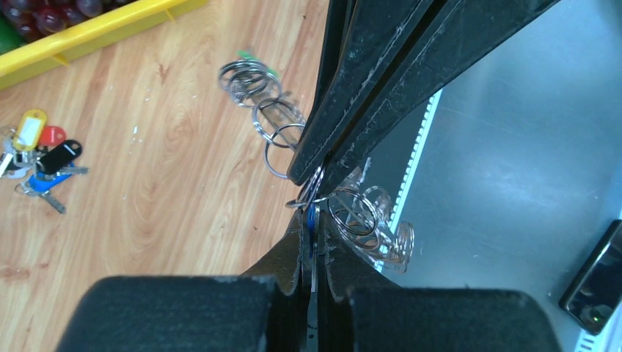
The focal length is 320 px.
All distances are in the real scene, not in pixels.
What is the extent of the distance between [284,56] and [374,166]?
0.582ft

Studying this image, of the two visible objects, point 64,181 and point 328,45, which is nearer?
point 328,45

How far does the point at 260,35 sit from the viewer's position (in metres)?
0.39

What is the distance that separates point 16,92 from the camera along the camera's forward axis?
0.35 meters

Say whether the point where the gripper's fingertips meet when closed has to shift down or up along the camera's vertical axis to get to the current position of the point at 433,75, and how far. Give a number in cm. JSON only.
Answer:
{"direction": "up", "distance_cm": 4.3}

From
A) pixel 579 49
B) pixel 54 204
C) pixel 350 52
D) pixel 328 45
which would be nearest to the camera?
pixel 350 52

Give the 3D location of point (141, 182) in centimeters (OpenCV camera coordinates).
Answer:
(-20.6, 0.5, 37.2)

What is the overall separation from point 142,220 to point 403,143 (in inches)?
13.25

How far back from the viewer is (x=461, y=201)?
434 millimetres

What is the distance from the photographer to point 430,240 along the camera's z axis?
16.90 inches

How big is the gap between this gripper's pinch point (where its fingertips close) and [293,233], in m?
0.04

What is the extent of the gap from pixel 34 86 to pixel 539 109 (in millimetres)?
638

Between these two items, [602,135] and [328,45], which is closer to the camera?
[328,45]

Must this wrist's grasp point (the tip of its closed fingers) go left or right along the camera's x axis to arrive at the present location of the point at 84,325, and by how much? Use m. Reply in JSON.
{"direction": "left", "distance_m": 0.021}

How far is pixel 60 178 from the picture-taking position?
355 mm

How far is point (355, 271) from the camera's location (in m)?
0.08

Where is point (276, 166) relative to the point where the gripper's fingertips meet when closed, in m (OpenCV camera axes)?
(-0.048, -0.034, 0.246)

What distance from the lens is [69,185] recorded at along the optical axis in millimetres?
359

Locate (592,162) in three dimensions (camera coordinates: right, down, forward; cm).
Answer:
(40.7, -2.5, 46.2)

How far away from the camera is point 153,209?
375mm

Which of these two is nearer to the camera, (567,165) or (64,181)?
(64,181)

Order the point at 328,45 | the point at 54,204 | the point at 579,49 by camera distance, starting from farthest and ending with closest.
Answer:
the point at 579,49
the point at 54,204
the point at 328,45

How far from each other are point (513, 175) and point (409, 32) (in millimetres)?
451

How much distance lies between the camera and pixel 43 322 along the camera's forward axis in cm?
36.2

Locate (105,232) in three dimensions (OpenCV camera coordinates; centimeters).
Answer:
(-24.7, 6.3, 36.8)

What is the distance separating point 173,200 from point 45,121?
0.533ft

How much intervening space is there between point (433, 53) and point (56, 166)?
0.42m
